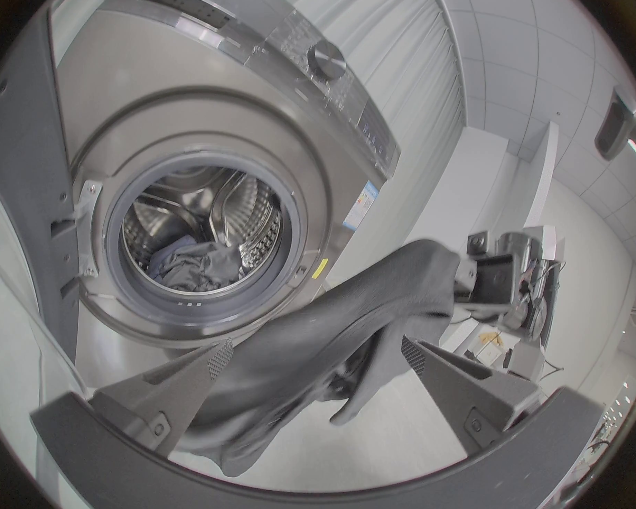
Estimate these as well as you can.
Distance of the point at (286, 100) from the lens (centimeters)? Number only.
18.3
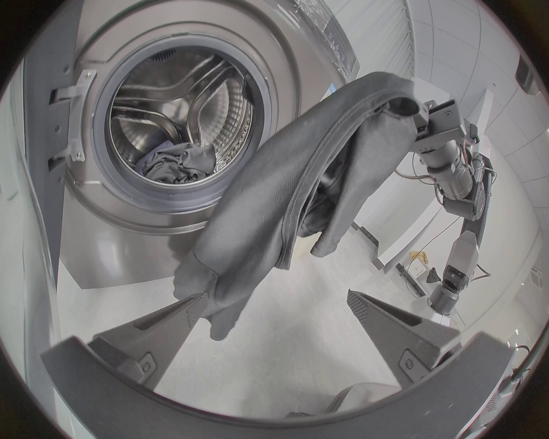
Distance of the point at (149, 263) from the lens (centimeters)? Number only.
32.3
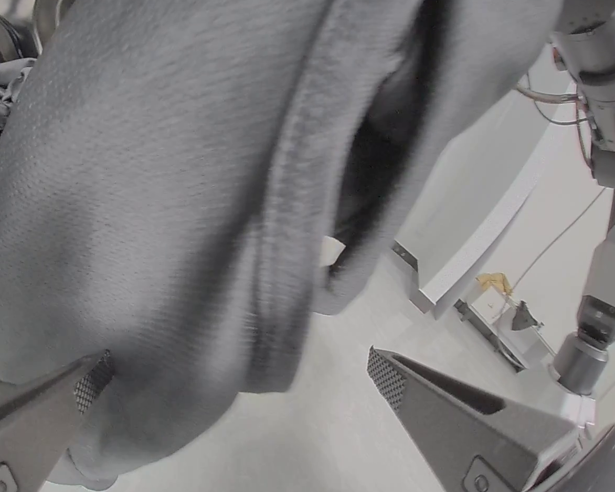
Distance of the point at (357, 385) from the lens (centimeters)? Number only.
81.2
